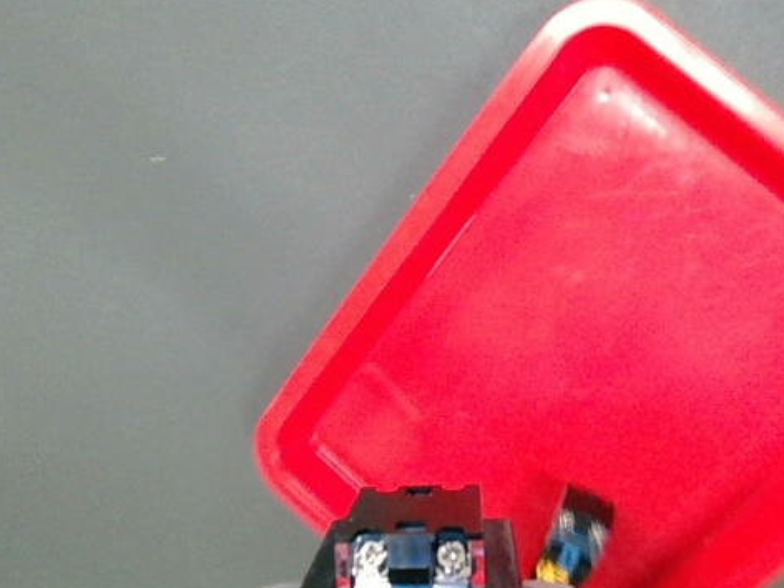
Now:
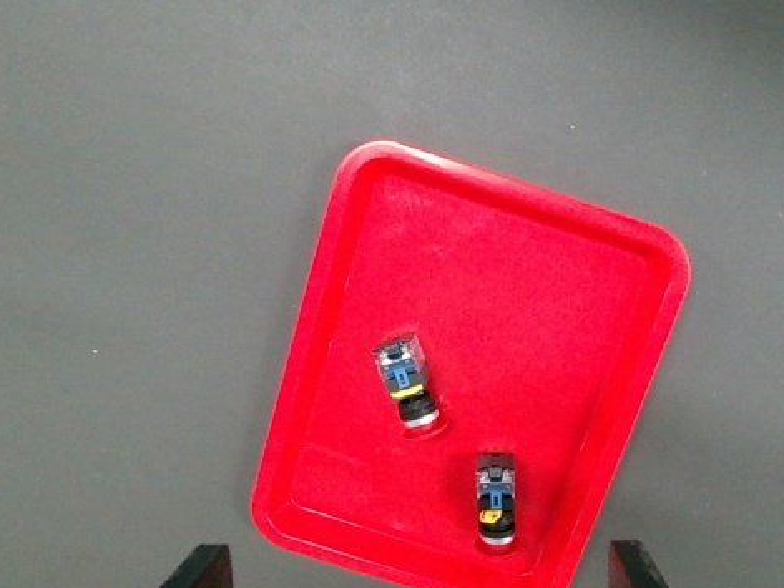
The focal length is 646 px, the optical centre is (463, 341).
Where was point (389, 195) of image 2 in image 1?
[600, 91]
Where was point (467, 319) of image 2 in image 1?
[632, 304]
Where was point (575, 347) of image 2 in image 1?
[764, 405]
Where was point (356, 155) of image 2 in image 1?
[579, 11]
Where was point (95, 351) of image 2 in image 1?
[161, 156]
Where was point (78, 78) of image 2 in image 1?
out of view
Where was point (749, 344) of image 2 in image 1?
out of view
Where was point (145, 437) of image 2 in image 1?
[179, 283]
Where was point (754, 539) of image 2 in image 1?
out of view
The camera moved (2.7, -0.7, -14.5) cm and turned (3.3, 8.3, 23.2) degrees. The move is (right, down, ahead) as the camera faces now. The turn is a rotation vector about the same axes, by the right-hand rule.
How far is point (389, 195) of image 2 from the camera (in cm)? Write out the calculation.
Match in image 1: (600, 91)
Lens distortion: small
With the camera's turn undone = (600, 91) rotated by (-3.3, -8.3, -23.2) degrees = (407, 120)
Disparity in y = 120 - 195 = -75 px
Pixels from centre = 120 - 341 = -221 px
Depth = (focal length * move down - pixels from centre * move ahead) / disparity = (646 * (-0.7) - (-221) * (-14.5)) / (-75) = (-452.2 - 3204.5) / (-75) = -3656.7 / (-75) = 48.8 cm
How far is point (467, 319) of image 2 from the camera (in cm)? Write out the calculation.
Match in image 1: (632, 304)
Lens distortion: small
With the camera's turn undone = (632, 304) rotated by (-3.3, -8.3, -23.2) degrees = (517, 297)
Disparity in x = 517 - 467 = 50 px
Pixels from centre = 517 - 463 = 54 px
Depth = (focal length * move right - pixels from centre * move ahead) / disparity = (646 * 2.7 - 54 * (-14.5)) / 50 = (1744.2 - (-783)) / 50 = 2527.2 / 50 = 50.5 cm
